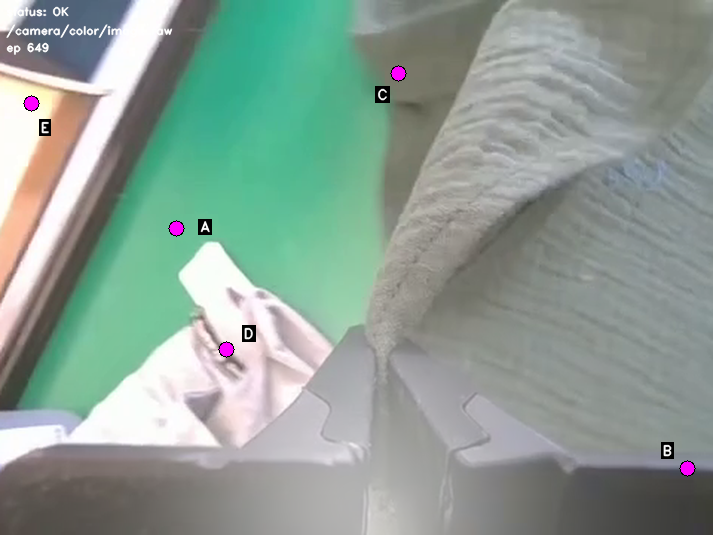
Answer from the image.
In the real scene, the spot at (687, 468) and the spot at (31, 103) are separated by 19.3 inches, point to point.
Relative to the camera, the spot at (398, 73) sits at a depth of 11.6 inches.
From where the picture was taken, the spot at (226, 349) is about 11.0 inches away.
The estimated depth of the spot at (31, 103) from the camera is 15.3 inches.
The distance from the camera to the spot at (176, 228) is 13.3 inches.
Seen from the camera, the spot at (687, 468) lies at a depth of 1.4 inches.
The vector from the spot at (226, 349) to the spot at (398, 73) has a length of 7.7 inches.
